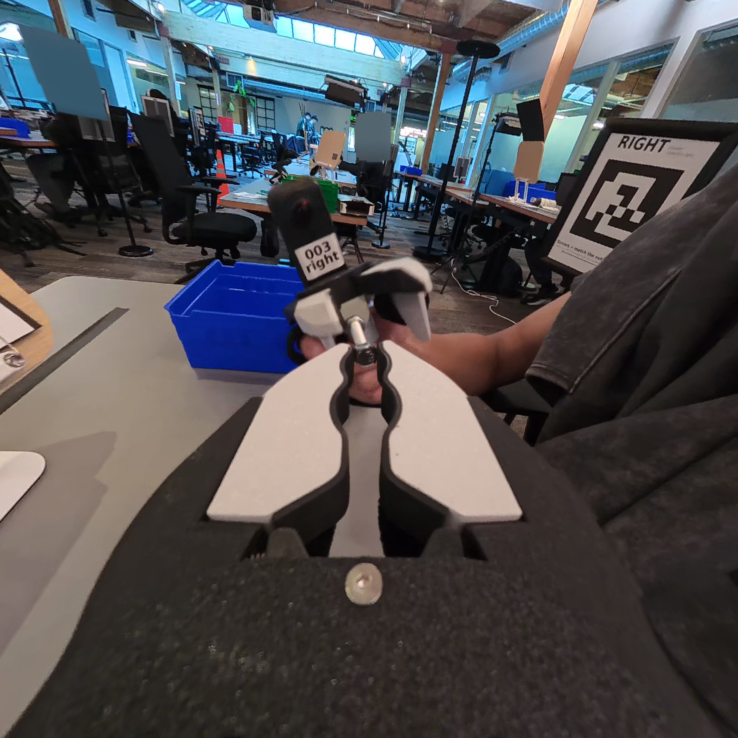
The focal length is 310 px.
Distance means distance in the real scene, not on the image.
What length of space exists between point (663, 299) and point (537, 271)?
9.634 ft

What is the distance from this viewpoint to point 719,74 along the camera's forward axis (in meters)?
3.021

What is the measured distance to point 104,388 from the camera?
1.335 feet

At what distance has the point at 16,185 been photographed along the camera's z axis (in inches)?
156.09

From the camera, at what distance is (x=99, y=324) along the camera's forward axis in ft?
1.723

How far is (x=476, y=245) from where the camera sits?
3.985m

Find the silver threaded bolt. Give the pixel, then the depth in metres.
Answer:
[355, 329], 0.147 metres

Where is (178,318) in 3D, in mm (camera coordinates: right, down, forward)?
(-249, -67, 405)

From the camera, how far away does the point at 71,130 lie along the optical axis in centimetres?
244.5

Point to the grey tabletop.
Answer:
[100,399]

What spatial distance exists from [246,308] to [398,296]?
0.484 metres

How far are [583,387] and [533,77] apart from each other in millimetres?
7004

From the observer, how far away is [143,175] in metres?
3.818

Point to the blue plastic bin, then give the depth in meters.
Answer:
(231, 315), 0.406 meters

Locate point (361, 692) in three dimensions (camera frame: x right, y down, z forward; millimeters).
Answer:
(-1, 41, 39)

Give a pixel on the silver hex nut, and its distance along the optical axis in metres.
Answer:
(364, 354), 0.137 metres

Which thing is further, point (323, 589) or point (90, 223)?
point (90, 223)

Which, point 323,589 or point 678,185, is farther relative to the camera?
point 678,185

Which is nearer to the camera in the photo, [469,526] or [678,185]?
[469,526]

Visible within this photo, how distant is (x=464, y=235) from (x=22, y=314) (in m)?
3.237

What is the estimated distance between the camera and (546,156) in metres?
4.899
